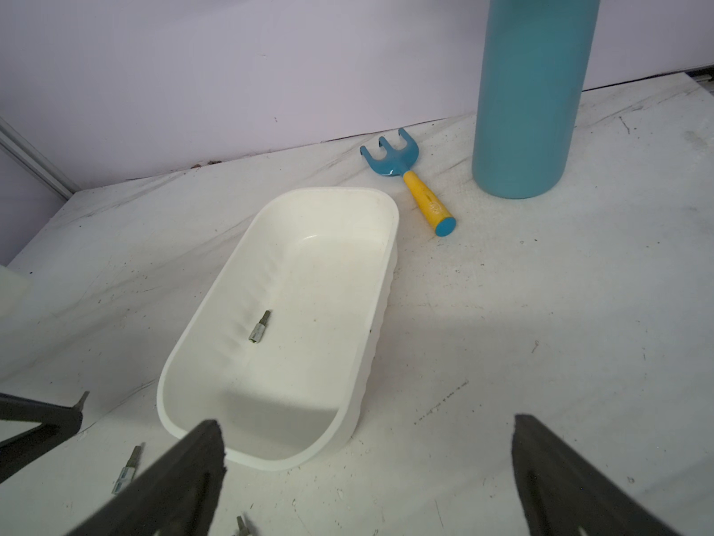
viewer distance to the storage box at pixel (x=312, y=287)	34.0 cm
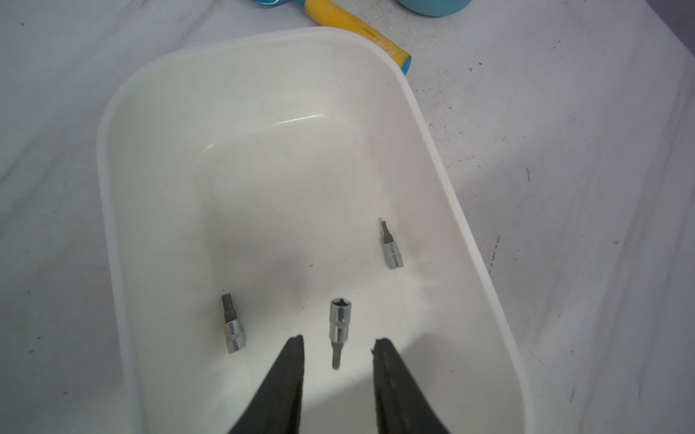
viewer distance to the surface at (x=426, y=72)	22.9 cm
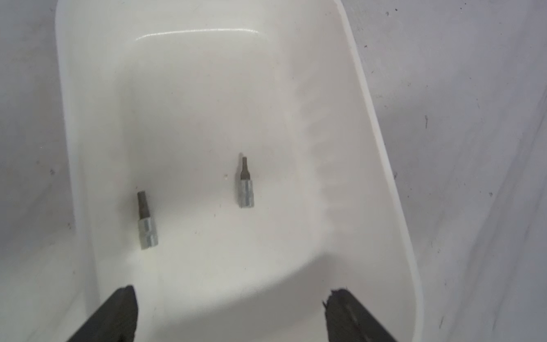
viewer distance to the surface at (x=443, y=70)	30.1 cm
